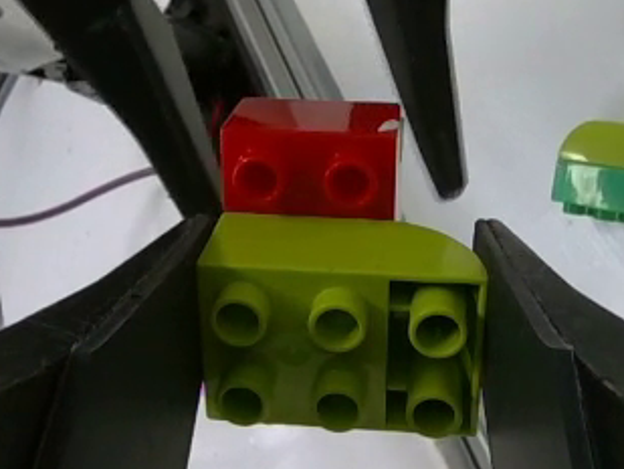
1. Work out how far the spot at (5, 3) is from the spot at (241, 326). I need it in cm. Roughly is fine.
Around 40 cm.
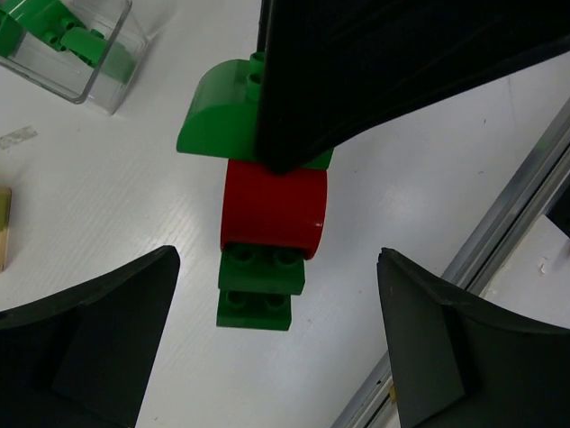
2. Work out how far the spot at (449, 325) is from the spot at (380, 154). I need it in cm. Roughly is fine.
Around 27 cm.
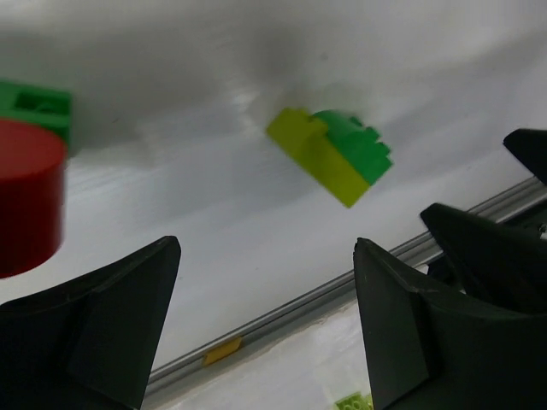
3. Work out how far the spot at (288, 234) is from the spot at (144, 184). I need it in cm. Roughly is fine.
Around 11 cm.
